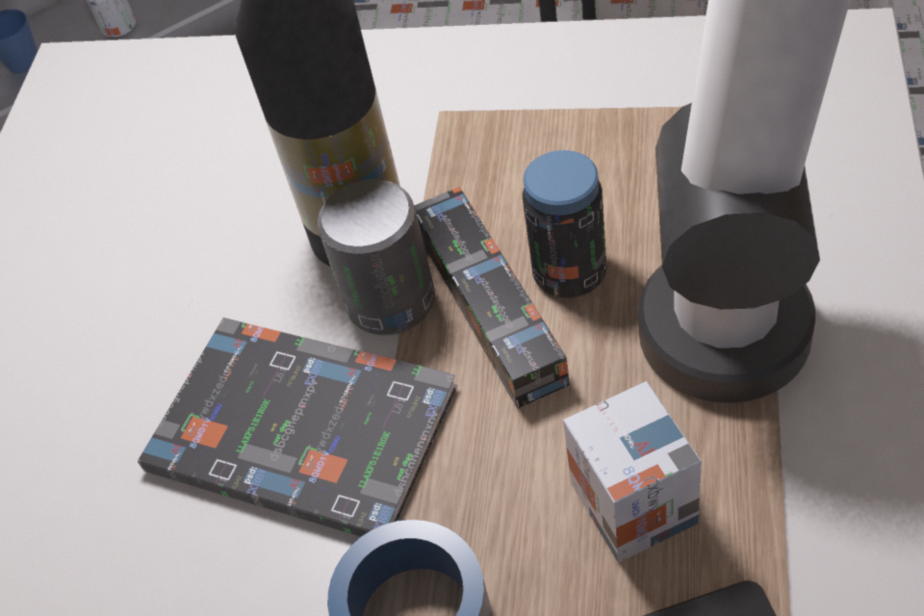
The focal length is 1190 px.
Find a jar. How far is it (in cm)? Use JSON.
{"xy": [565, 223], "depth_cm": 87.5}
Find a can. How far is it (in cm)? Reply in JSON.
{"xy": [377, 256], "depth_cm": 87.3}
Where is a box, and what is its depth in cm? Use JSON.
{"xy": [633, 471], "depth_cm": 75.2}
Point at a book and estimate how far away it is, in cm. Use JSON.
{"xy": [301, 426], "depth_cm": 89.3}
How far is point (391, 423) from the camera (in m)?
0.884
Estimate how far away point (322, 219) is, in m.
0.888
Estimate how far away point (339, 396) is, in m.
0.906
